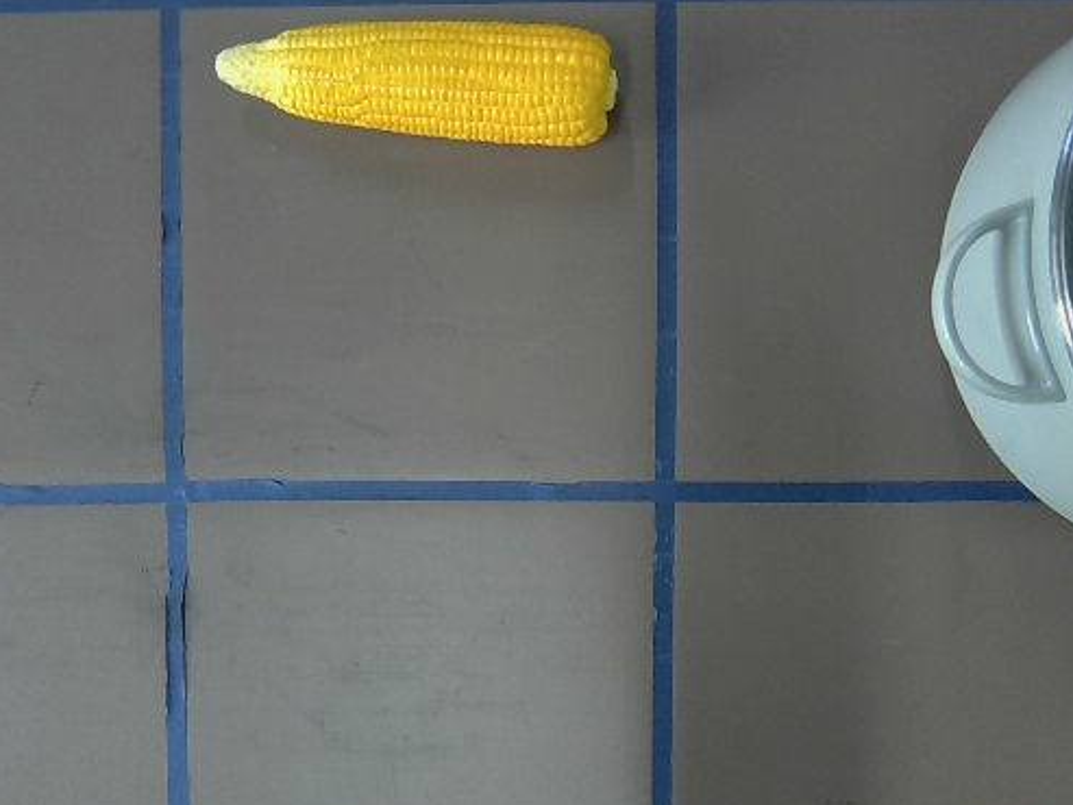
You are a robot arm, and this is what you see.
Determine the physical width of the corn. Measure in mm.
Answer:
The corn: about 48 mm.
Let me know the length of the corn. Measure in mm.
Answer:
I make the corn about 183 mm.
